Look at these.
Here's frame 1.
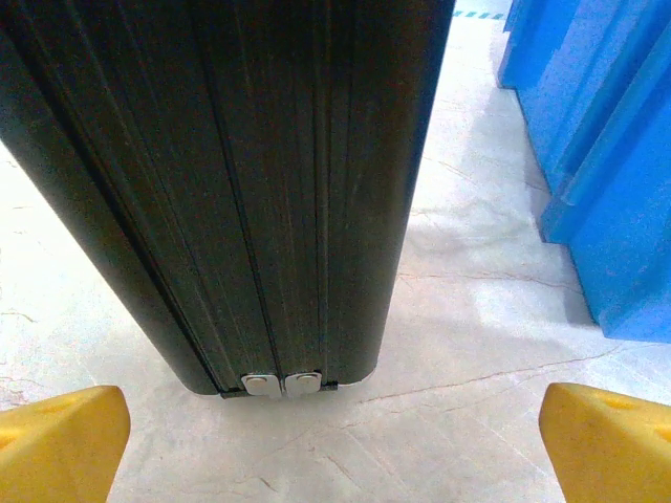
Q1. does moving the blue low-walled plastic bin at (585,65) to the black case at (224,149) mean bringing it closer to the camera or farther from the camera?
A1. closer

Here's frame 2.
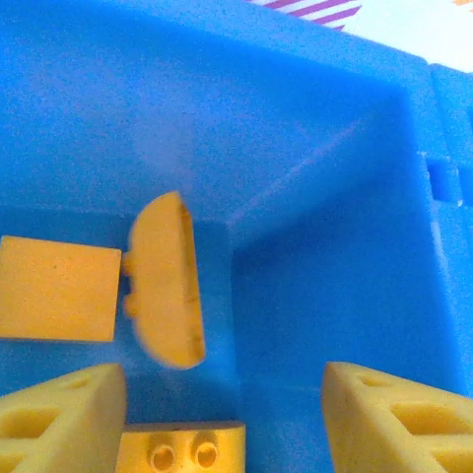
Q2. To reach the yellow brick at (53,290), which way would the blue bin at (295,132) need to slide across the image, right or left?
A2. left

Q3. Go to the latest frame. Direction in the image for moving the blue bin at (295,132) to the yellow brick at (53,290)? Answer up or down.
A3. down

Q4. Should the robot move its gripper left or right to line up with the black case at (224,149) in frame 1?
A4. left

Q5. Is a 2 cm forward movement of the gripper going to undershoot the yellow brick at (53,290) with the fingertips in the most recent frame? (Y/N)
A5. Y

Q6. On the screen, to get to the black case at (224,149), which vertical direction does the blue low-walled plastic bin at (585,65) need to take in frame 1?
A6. down

